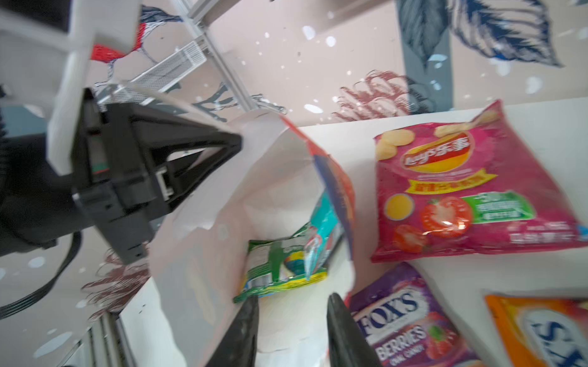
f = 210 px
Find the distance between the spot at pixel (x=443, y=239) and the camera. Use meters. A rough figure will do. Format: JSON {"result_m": 0.26}
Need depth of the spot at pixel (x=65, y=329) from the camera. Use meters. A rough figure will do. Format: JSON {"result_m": 0.53}
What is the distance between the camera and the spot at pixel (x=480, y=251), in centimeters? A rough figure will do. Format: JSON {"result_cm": 25}
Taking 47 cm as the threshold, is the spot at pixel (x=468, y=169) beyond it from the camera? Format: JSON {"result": false}
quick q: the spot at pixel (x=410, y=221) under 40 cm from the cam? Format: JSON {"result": true}
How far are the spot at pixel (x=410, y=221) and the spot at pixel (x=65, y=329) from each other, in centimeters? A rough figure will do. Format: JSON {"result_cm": 82}
